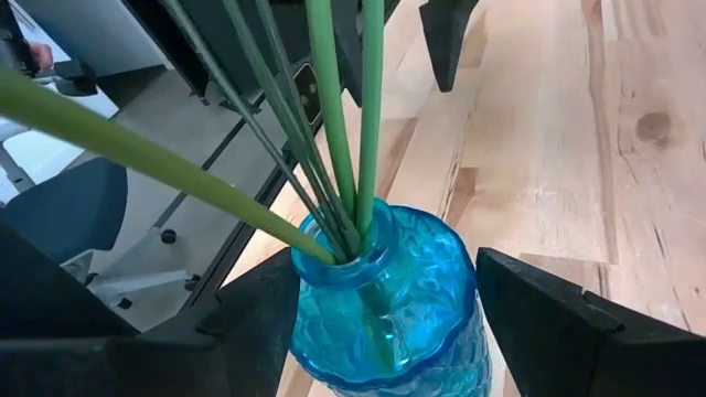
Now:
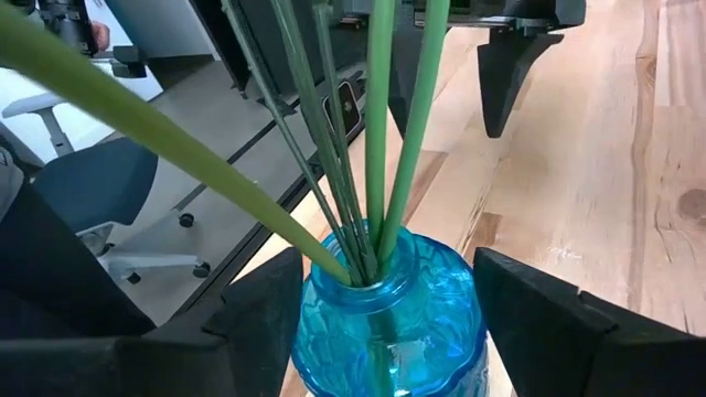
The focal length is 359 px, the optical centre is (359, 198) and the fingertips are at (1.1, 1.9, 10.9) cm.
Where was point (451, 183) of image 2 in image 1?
[425, 146]
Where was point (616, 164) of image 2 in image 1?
[576, 102]
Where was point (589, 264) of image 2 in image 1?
[565, 197]
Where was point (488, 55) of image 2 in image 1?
[430, 15]
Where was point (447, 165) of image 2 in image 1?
[418, 130]
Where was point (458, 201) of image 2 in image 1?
[434, 161]
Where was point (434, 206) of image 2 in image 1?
[412, 170]
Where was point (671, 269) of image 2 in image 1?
[638, 189]
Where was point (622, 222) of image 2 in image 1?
[589, 154]
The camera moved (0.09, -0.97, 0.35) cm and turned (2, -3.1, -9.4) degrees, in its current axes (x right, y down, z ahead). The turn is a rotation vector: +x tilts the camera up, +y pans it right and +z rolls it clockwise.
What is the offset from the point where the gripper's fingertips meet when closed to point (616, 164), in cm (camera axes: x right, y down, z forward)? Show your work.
Match in image 1: (576, 102)
Lens distortion: small
Corrected for the turn = (576, 102) rotated by (-2, 3.1, 9.4) degrees = (614, 151)
Parallax in y = 151 − 164 = -13 px
Pixels from centre = 151 − 198 = -47 px
Depth = (focal length × move down − pixels from centre × move ahead) ÷ parallax = (359 × (-0.97) − (-47) × 0.35) ÷ (-13) = (-348.23 − (-16.45)) ÷ (-13) = -331.78 ÷ (-13) = 25.5 cm
Right of the camera = (x − centre x) × depth ÷ focal length = (616 − 359) × 25.5 ÷ 359 = 18.3 cm
Down from the camera = (y − centre y) × depth ÷ focal length = (164 − 198) × 25.5 ÷ 359 = -2.4 cm
Offset = (right, down, depth) − fingertips = (18.3, -2.4, 25.5) − (1.1, 1.9, 10.9) = (17.2, -4.3, 14.6) cm
Between the fingers? no
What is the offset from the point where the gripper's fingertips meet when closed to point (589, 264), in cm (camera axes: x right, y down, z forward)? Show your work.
Match in image 1: (565, 197)
Lens distortion: small
Corrected for the turn = (565, 197) rotated by (-2, 3.1, 9.4) degrees = (588, 246)
Parallax in y = 246 − 264 = -18 px
Pixels from centre = 246 − 198 = 48 px
Depth = (focal length × move down − pixels from centre × move ahead) ÷ parallax = (359 × (-0.97) − 48 × 0.35) ÷ (-18) = (-348.23 − 16.8) ÷ (-18) = -365.03 ÷ (-18) = 20.3 cm
Right of the camera ≈ 13.2 cm
Down from the camera ≈ 3.8 cm
Offset = (right, down, depth) − fingertips = (13.2, 3.8, 20.3) − (1.1, 1.9, 10.9) = (12.1, 1.9, 9.4) cm
Between the fingers? no
